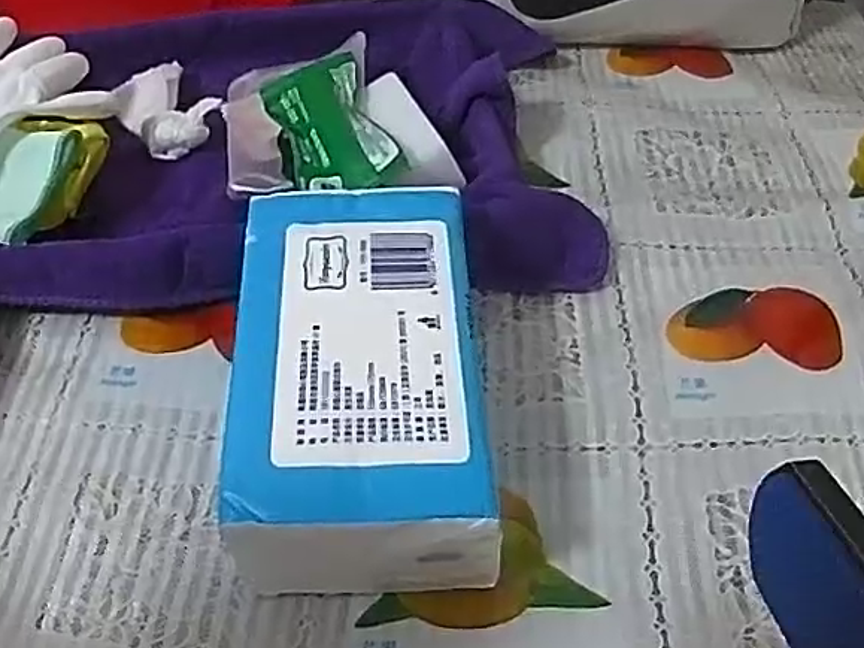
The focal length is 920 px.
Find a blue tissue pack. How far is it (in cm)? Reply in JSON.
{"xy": [355, 447], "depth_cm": 28.9}
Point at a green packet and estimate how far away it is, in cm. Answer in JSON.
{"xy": [330, 144], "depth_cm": 44.2}
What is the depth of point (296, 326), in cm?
33.0
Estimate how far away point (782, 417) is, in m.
0.348
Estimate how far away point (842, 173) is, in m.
0.472
